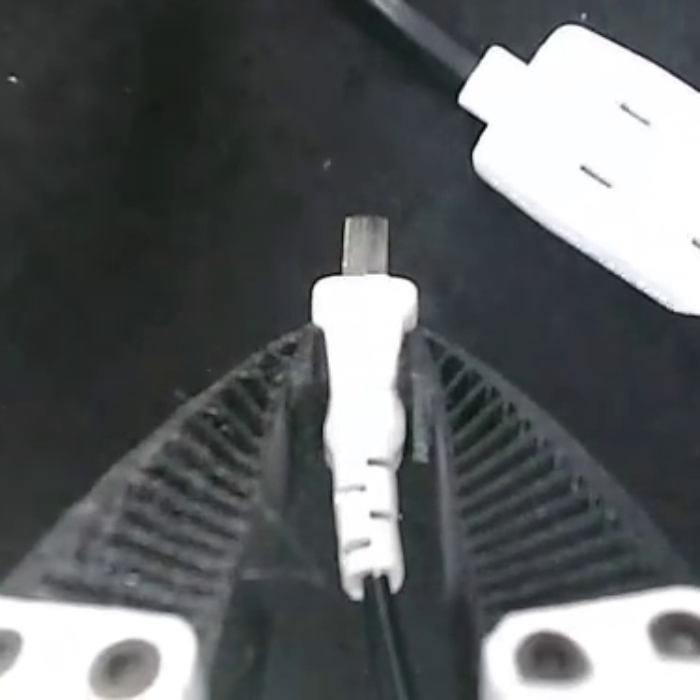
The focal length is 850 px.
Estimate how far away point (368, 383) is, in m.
0.124
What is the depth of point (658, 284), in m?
0.138
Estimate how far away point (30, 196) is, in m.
0.157
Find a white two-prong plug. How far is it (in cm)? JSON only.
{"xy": [361, 374], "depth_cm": 12.4}
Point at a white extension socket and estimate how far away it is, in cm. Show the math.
Pixel: (644, 168)
Endpoints: (570, 243), (677, 79)
Size in the image = sqrt((677 - 570)**2 + (243 - 79)**2) = 196 px
Actual size ~ 3.1 cm
Distance from the camera = focal length * actual size / size in the image = 850 * 3.1 / 196 = 13.4 cm
